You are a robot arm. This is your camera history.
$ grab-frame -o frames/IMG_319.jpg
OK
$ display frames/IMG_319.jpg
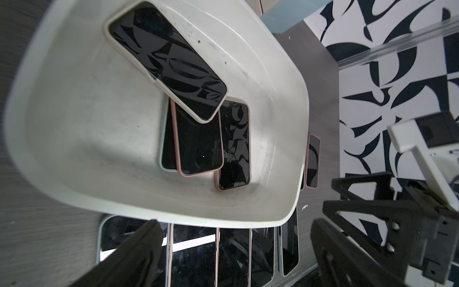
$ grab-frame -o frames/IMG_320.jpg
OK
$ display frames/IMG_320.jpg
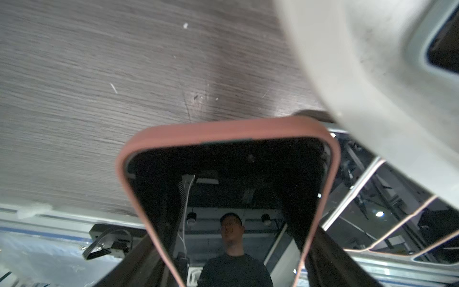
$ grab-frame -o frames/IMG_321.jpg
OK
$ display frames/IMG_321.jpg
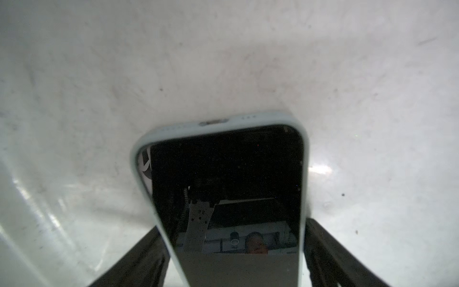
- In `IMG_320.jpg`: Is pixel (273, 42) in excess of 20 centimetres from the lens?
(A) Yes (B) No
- (B) No
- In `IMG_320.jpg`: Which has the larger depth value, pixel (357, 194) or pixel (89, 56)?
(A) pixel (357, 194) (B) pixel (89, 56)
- (A) pixel (357, 194)
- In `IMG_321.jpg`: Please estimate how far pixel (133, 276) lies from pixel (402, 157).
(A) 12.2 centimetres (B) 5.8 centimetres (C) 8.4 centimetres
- (A) 12.2 centimetres
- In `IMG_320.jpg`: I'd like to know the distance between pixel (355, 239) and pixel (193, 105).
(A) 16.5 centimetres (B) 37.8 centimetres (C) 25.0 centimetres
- (C) 25.0 centimetres
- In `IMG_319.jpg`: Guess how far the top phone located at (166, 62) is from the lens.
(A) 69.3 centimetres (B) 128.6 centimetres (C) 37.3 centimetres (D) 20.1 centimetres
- (D) 20.1 centimetres
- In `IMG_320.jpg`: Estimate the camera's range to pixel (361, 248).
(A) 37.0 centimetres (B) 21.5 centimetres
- (B) 21.5 centimetres
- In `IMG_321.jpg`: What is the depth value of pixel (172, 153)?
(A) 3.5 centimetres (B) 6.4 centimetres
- (B) 6.4 centimetres
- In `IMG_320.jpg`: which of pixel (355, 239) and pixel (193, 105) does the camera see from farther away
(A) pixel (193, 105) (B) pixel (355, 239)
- (B) pixel (355, 239)
